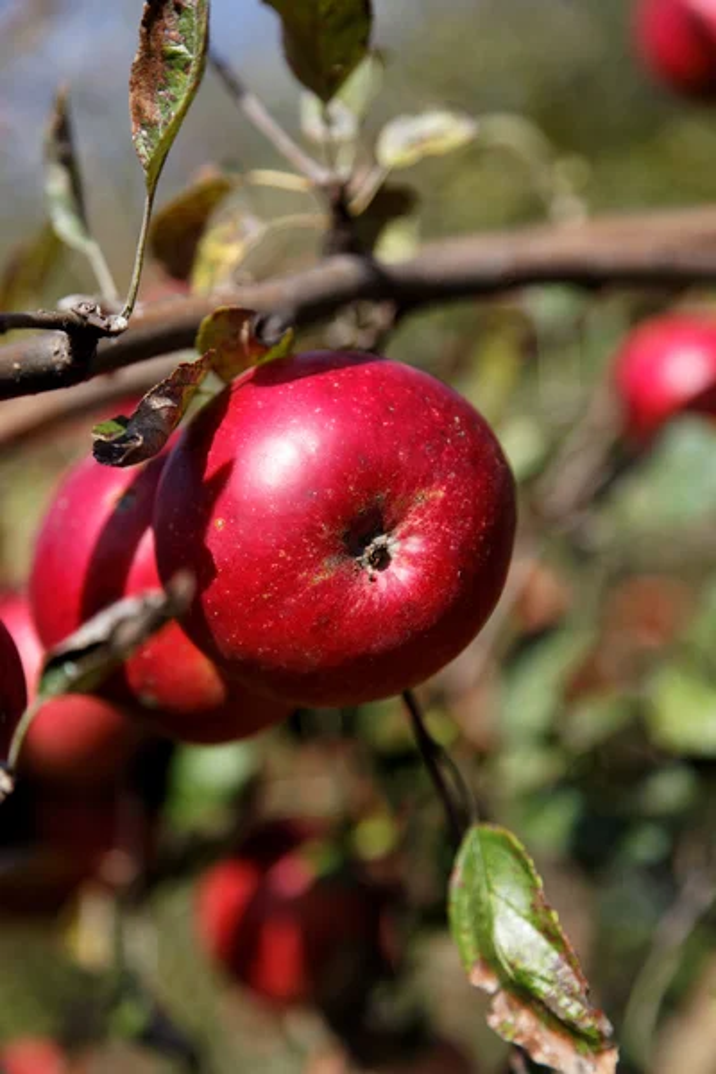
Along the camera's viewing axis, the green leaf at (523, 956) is 36 cm out.
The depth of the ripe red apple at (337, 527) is 35 cm.
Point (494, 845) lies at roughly 38 cm from the camera.
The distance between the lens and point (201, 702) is 40 cm.
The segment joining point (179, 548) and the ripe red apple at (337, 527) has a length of 3 cm.
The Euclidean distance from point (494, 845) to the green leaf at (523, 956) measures 3 cm.
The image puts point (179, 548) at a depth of 35 cm.
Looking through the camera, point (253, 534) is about 34 cm away.
